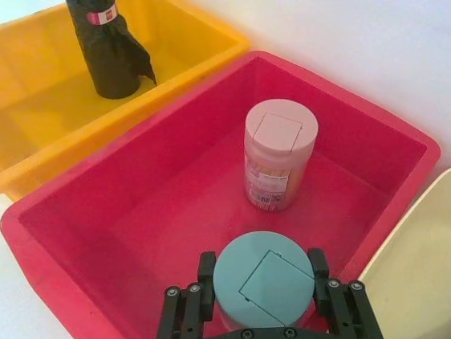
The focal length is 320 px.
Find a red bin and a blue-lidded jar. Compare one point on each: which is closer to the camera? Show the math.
Red bin: pixel (375, 157), depth ≈ 25.8 cm
Blue-lidded jar: pixel (264, 285), depth ≈ 13.6 cm
Comparison: 13.6 < 25.8
Closer: blue-lidded jar
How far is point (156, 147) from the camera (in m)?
0.243
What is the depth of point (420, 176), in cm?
20.8
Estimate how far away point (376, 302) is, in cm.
22.8
